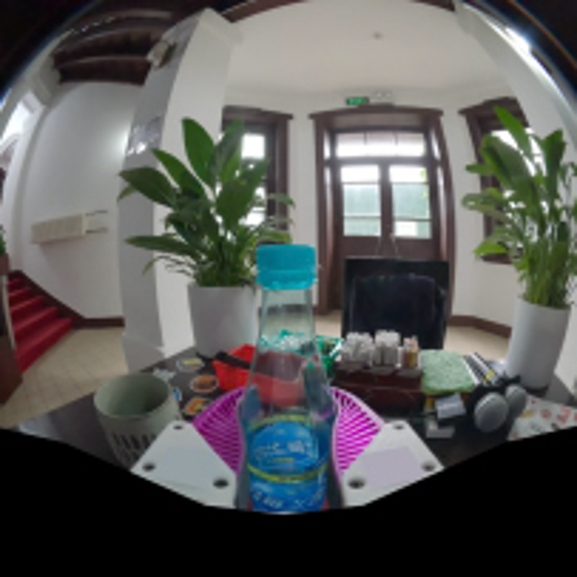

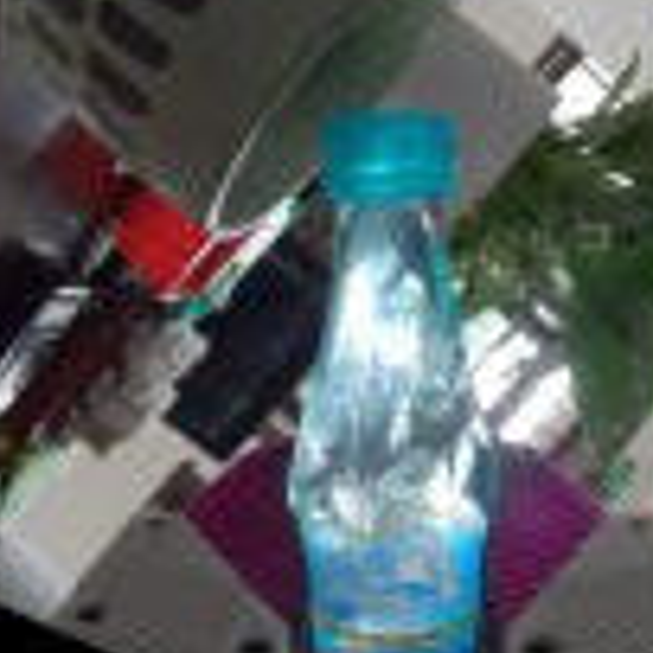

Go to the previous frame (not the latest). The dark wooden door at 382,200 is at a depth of 3.16 meters.
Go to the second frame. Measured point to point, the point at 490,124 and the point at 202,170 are 0.32 meters apart.
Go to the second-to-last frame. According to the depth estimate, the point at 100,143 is 2.00 meters from the camera.
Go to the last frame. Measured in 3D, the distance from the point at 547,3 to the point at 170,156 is 1.25 meters.
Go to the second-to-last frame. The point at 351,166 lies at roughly 3.25 meters from the camera.
